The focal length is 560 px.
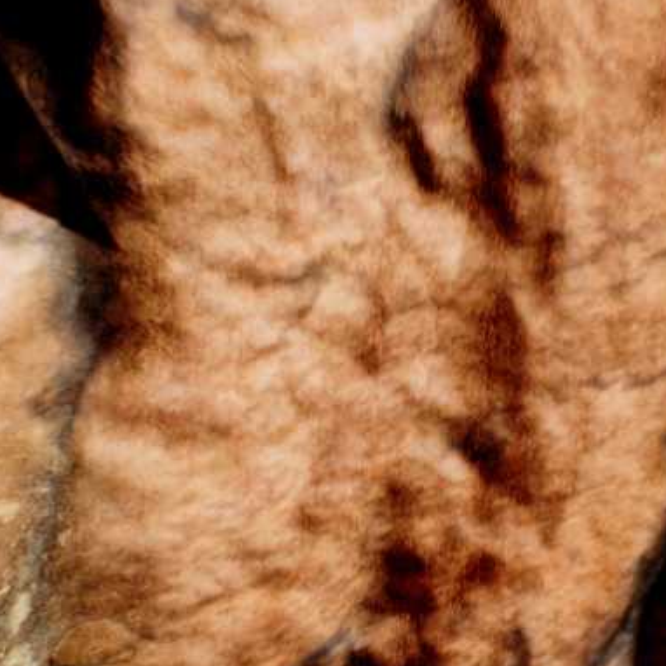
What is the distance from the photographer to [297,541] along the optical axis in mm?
3131

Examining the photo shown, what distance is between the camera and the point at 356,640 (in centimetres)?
362

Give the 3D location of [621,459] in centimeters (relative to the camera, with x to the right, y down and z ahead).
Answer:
(198, 87, 360)

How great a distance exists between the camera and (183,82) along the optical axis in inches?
84.8

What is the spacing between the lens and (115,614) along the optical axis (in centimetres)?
295

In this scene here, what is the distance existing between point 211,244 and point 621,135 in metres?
2.23

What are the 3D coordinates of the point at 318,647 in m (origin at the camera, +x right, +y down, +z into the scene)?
(-0.07, 1.93, 3.51)

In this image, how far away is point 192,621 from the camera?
3.12 meters

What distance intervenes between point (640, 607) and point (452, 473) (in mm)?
2266

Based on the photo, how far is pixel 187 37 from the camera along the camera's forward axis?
2112 millimetres

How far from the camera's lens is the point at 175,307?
2.42 meters

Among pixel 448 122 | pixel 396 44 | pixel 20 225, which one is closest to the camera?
pixel 20 225

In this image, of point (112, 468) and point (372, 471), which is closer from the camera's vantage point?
point (112, 468)

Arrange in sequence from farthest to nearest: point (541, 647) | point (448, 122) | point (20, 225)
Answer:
point (541, 647), point (448, 122), point (20, 225)

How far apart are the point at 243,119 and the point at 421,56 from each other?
33.8 inches

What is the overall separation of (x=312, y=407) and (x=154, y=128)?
1.45 meters

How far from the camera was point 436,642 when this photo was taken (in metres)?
3.79

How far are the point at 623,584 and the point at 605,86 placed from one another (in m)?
3.54

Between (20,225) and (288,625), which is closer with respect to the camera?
(20,225)

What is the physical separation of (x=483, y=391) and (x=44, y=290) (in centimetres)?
224

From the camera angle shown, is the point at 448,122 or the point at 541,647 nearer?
the point at 448,122

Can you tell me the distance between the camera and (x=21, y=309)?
80.1 inches

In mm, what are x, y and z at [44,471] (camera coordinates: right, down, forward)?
(-1069, 522, 2300)
